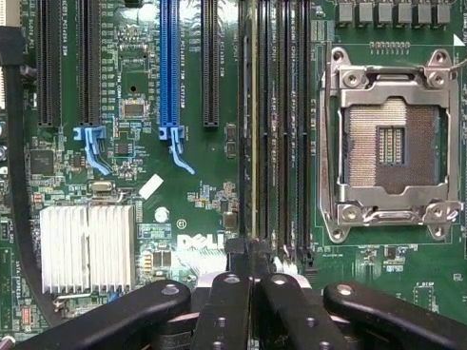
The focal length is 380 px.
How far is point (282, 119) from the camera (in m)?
0.20
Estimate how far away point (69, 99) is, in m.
0.19
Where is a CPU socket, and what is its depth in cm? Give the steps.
Position in the image: (390, 143)
Edge pixels: (386, 66), (390, 224)
Apparent size = sqrt((390 - 386)^2 + (224 - 66)^2) = 158 px
Physical size ≈ 8.3 cm
Distance from the camera = focal length * physical size / apparent size = 380 * 8.3 / 158 = 20.0 cm
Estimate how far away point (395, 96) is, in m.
0.20
